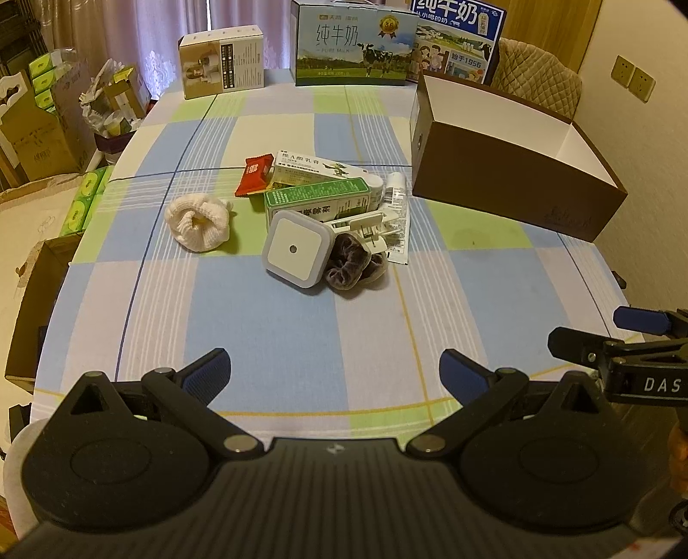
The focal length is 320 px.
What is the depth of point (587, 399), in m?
0.066
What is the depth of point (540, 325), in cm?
32.3
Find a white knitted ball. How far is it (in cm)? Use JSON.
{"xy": [198, 225], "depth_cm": 32.5}
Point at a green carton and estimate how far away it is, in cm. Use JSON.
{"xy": [318, 198], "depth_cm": 33.2}
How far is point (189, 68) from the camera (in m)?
0.521
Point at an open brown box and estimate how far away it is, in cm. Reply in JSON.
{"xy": [516, 189], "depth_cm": 38.5}
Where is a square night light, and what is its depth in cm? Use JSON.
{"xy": [297, 249], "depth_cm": 30.8}
